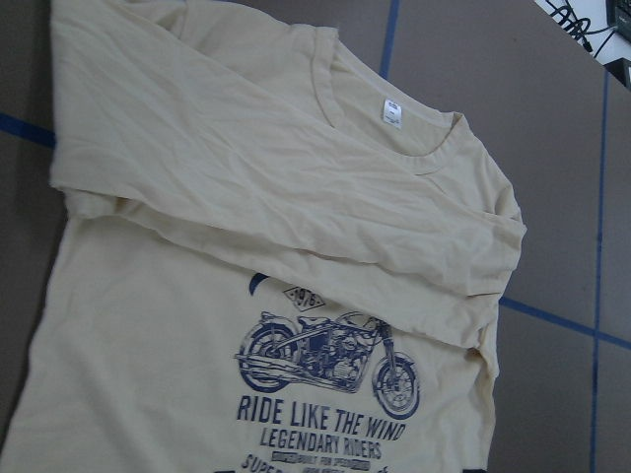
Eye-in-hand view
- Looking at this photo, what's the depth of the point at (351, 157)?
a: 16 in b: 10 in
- a
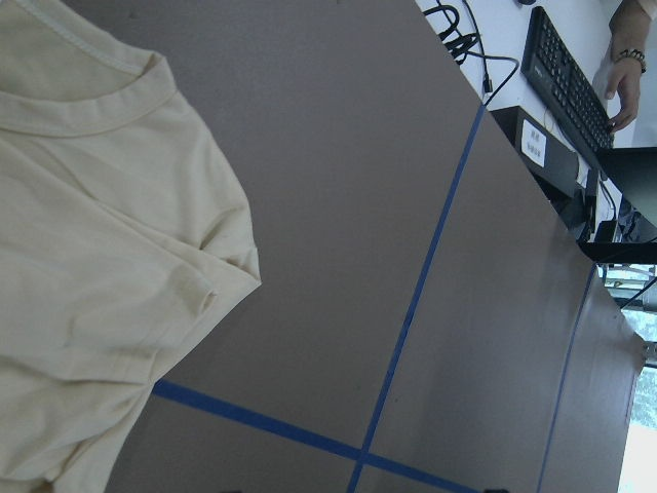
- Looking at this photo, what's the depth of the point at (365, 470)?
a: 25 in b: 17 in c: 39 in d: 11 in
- b
